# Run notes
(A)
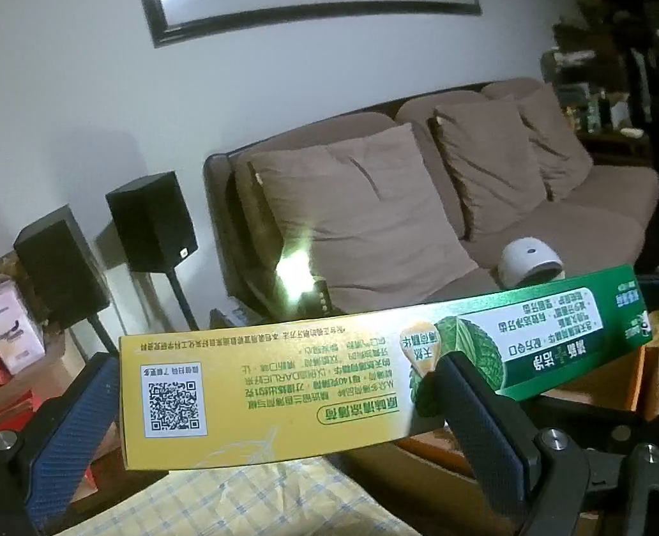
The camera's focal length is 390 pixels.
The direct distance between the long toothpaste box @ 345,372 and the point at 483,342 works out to 0.051 m.
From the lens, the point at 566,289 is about 0.143 m away.
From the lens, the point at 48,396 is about 0.601 m away.
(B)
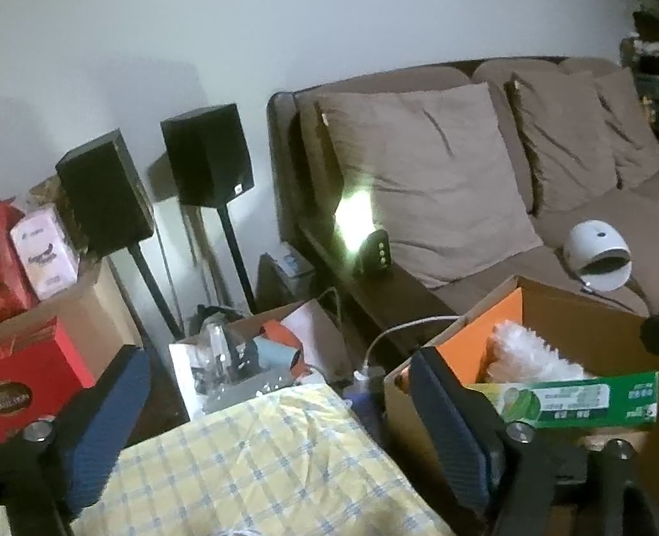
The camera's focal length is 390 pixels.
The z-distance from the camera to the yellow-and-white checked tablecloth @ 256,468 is 0.362 m.
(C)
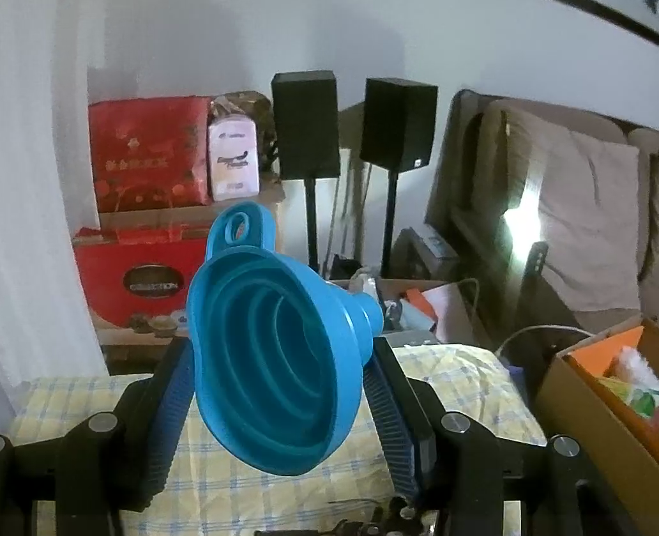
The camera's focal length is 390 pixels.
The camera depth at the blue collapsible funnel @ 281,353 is 0.116 m.
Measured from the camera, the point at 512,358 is 0.645 m away.
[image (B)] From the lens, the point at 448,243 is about 0.910 m away.
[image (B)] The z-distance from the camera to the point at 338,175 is 0.957 m.
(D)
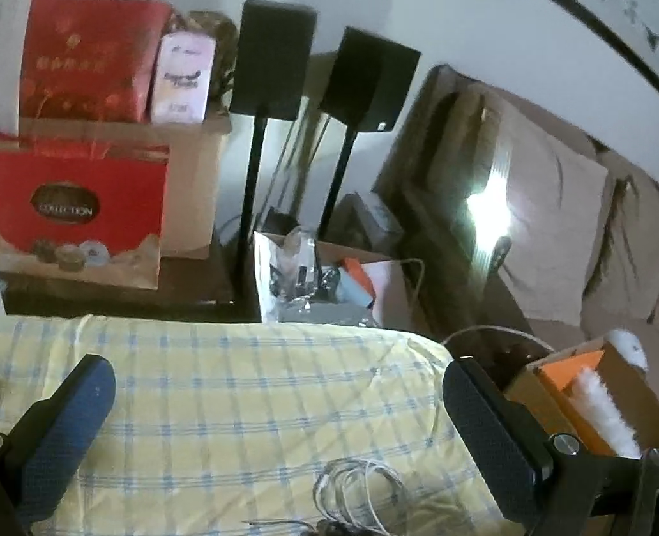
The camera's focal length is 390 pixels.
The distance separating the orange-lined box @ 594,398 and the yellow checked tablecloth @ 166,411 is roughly 0.500 m.
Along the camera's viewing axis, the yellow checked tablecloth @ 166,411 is 0.285 m out.
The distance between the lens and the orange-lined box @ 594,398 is 0.411 m.
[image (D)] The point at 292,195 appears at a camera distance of 1.140 m.
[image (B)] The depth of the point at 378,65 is 1.132 m.
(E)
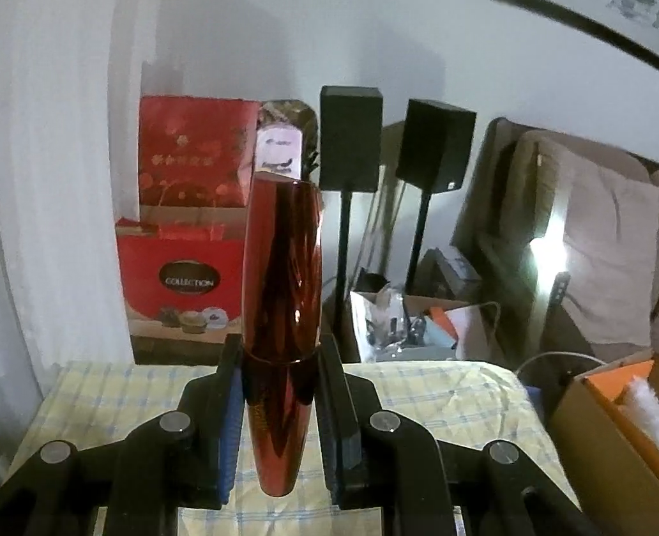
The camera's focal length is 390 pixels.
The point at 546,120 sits 1.093 m from the camera.
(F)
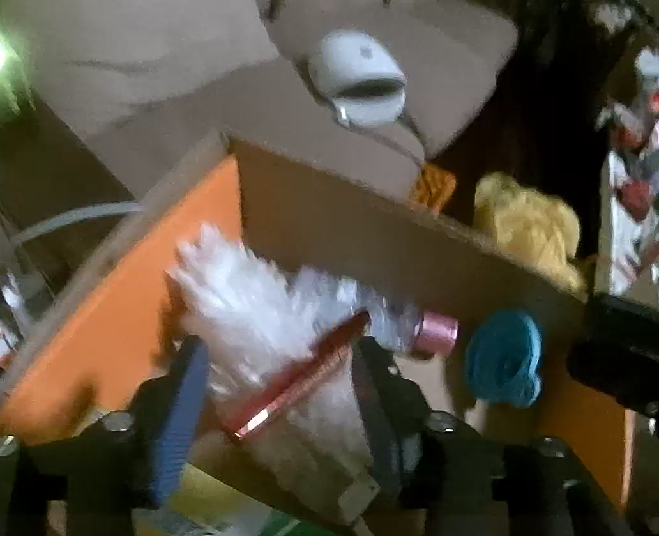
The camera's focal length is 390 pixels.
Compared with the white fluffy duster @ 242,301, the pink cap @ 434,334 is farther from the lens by 0.051 m.
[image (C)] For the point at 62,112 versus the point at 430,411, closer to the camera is the point at 430,411.
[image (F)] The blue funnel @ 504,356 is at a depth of 0.259 m.
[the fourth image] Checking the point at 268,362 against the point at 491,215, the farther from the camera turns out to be the point at 491,215.
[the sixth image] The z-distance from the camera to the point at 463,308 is 0.277 m.
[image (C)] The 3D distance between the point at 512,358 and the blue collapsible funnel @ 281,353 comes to 0.647 m.
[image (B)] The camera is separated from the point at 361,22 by 1.061 m.
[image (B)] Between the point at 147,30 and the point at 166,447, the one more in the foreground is the point at 166,447.
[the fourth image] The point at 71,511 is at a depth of 0.185 m.
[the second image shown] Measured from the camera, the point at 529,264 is 0.928 m away.
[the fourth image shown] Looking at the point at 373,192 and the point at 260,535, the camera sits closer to the point at 260,535.
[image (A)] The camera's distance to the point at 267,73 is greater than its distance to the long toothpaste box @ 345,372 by 1.036 m.
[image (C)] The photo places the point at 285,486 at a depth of 0.328 m.
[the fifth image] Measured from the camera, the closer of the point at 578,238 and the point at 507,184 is the point at 578,238.
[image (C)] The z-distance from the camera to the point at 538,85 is 1.072 m.
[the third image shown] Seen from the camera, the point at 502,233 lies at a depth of 0.807 m.
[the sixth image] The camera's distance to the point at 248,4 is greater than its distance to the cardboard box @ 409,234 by 0.440 m.
